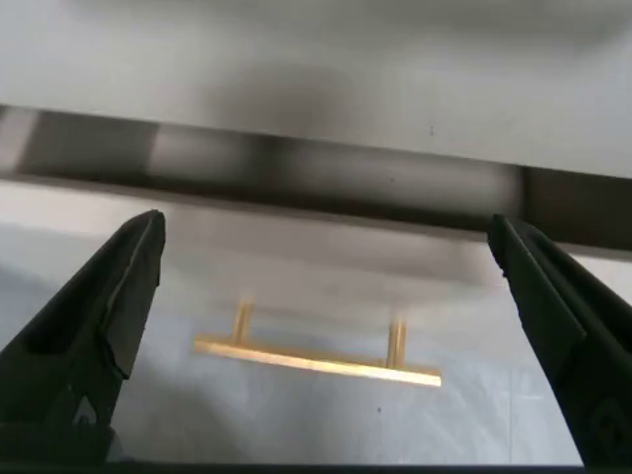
Pixel (262, 411) has a depth from the camera of 632 millimeters.
Pixel (342, 447) appears at a camera distance of 614 millimeters.
The 3D distance between pixel (354, 448) and pixel (229, 408) comes to 189 millimeters.
Relative to the camera, pixel (229, 408) sits at a depth of 635 millimeters.
The scene depth at pixel (354, 448) is 613 millimeters.
The z-distance from the camera to pixel (296, 444) is 618 millimeters.
